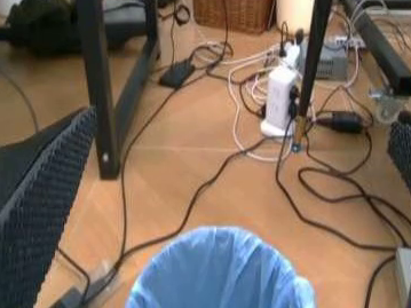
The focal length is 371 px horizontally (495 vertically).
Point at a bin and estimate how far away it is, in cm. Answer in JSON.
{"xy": [219, 300], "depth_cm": 56.3}
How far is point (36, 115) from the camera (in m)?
1.34
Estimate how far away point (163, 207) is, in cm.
96.5
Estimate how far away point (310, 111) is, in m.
1.29
